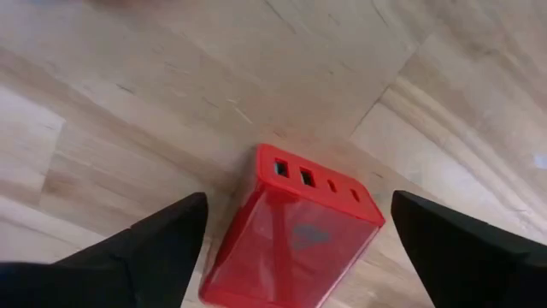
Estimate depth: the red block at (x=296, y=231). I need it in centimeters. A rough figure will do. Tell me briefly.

About 9 centimeters.

